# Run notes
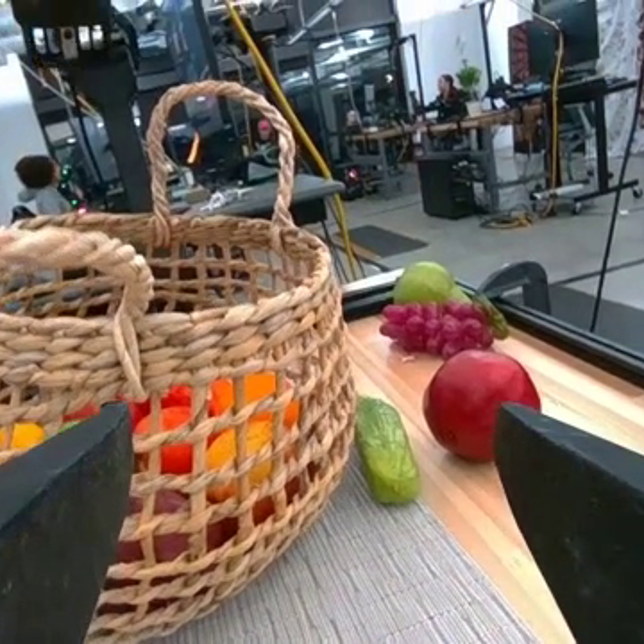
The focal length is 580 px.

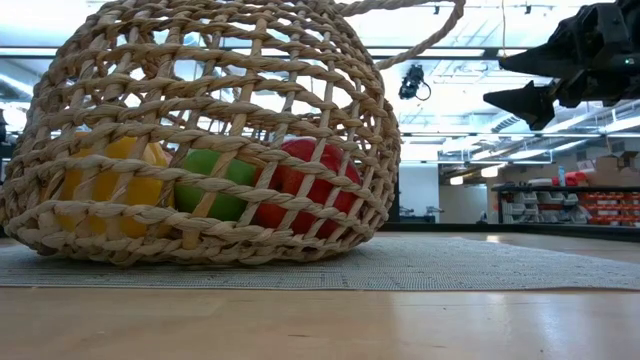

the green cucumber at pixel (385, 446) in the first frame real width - 3.7 cm.
